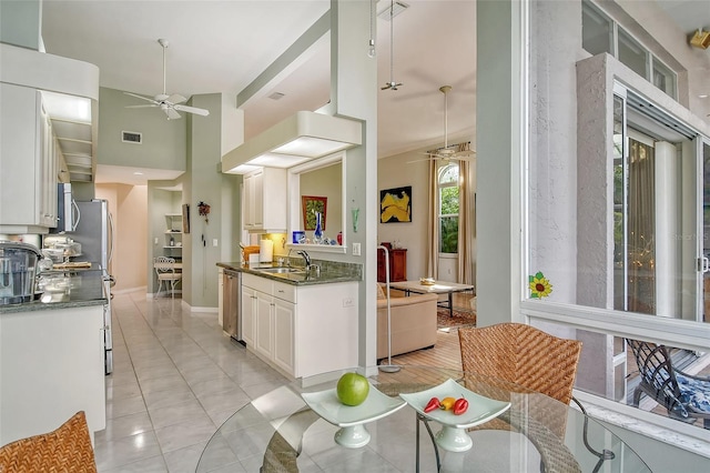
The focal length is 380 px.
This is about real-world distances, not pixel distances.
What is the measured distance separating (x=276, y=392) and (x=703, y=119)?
7.61 ft

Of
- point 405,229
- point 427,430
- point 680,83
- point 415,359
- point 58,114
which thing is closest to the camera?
point 427,430

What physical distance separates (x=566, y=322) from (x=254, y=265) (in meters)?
3.81

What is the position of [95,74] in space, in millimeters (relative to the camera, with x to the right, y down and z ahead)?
(-1819, -1134, 2680)

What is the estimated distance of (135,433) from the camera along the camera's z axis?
262 centimetres

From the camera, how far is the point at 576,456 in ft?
4.06

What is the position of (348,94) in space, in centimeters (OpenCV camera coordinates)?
(-6, -135, 363)

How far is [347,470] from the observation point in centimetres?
145

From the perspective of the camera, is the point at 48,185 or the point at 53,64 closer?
the point at 53,64

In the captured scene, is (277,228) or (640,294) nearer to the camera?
(640,294)

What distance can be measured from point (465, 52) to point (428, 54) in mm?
446

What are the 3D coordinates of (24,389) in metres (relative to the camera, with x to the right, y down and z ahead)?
(-1.85, 0.85, 2.13)

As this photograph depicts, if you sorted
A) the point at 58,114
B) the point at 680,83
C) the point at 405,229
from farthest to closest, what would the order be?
the point at 405,229
the point at 58,114
the point at 680,83

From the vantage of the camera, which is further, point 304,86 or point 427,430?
point 304,86

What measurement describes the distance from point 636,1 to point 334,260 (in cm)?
309

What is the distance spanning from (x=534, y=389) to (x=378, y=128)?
6.67 m

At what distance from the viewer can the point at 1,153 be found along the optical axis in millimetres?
2324

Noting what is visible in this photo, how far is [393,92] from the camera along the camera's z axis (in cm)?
598

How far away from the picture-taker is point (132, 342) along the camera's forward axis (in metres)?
4.82

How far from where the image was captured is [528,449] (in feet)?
4.52

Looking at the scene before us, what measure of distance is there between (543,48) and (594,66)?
32 cm

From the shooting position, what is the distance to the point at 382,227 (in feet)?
34.4

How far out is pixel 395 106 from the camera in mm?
6566
